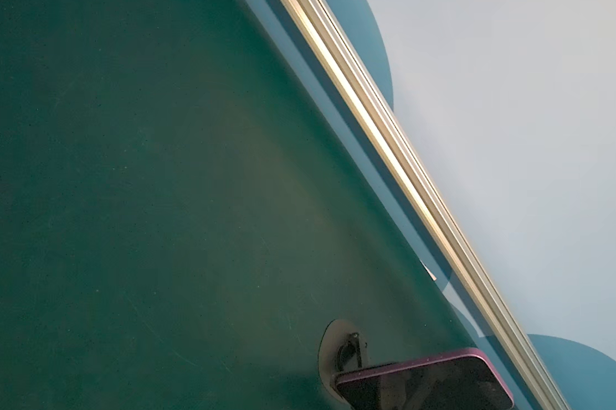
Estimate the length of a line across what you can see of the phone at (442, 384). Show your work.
Physical size ~ 14.5 cm
Opposite edges: (344, 398), (499, 377)
Size in the image = sqrt((499 - 344)**2 + (398 - 377)**2) = 156 px
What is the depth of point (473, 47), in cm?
39.5
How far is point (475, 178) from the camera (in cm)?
48.2
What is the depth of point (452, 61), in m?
0.412
